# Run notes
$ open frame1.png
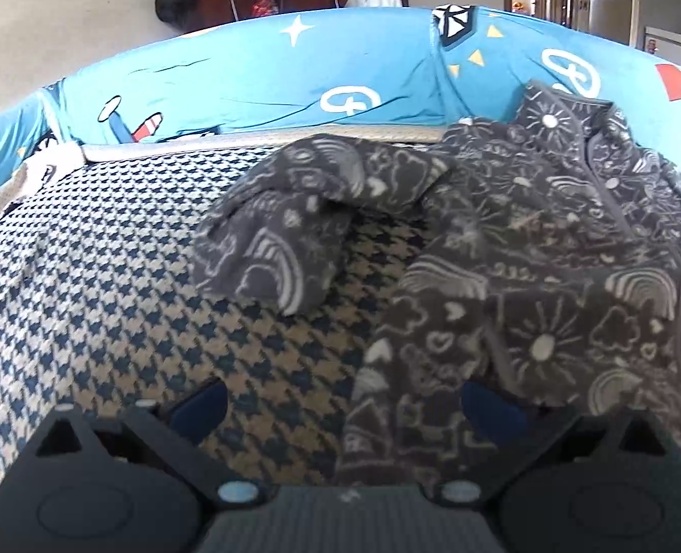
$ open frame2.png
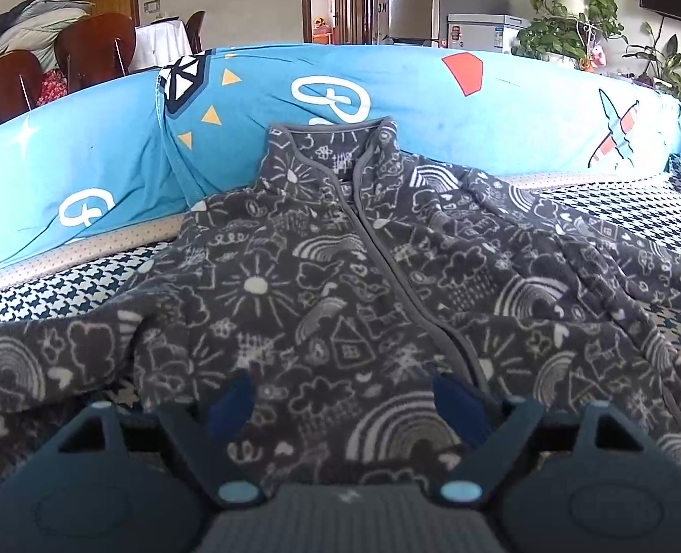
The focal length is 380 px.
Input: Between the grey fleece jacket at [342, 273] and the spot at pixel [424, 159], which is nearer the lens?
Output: grey fleece jacket at [342, 273]
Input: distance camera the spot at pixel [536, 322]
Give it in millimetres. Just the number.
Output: 216
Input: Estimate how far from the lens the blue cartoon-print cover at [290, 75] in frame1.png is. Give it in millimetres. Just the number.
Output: 438
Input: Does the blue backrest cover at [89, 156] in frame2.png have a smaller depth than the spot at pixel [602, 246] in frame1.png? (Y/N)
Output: N.
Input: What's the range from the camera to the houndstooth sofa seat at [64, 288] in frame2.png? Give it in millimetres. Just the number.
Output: 294
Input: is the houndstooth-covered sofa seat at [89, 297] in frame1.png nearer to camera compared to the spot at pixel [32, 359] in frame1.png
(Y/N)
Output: N.
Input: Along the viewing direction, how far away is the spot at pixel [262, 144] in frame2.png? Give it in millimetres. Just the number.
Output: 364
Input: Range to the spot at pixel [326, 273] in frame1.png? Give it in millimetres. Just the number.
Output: 223
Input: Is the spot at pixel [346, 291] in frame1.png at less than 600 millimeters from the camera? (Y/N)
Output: Y.
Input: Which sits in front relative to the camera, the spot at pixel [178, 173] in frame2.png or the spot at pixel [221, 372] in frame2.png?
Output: spot at pixel [221, 372] in frame2.png
